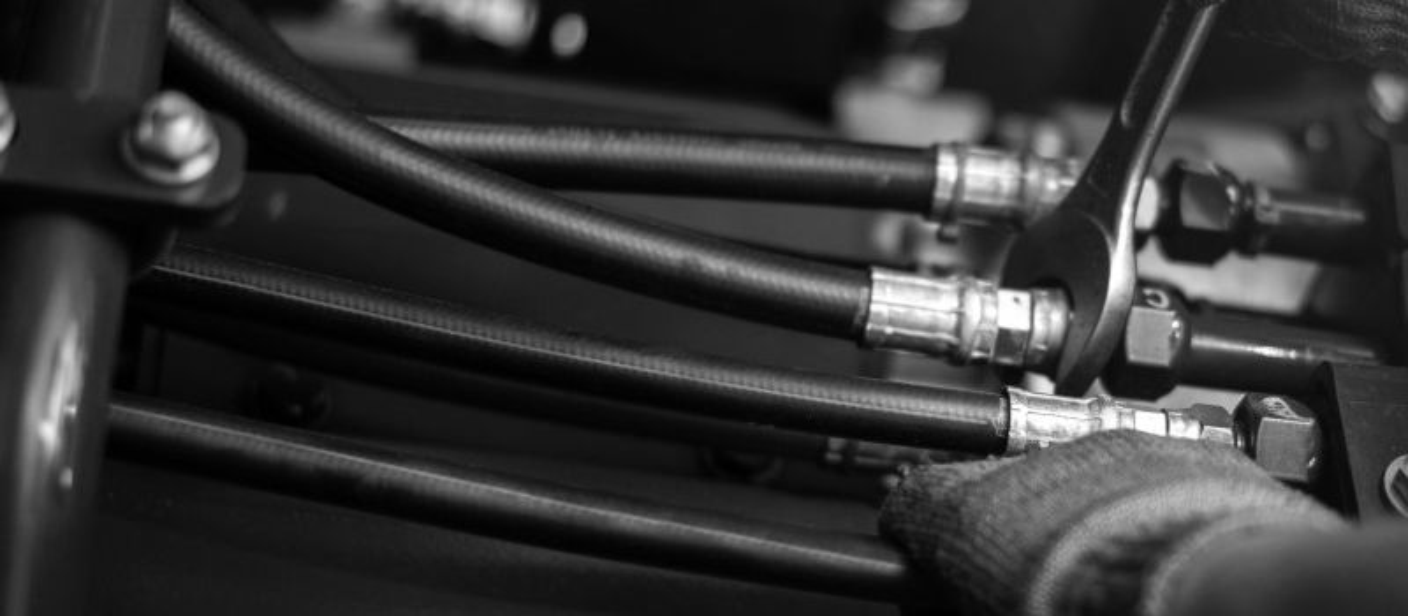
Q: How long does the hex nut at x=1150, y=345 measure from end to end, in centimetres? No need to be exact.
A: about 4 centimetres
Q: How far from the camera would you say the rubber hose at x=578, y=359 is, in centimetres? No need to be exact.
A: about 73 centimetres
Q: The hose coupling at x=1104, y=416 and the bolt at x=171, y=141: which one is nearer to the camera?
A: the bolt
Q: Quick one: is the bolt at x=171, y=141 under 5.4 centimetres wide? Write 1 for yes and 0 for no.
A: 1
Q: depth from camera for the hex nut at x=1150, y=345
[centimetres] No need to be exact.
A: about 78 centimetres
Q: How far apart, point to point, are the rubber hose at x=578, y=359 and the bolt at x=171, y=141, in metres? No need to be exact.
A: about 0.17 metres
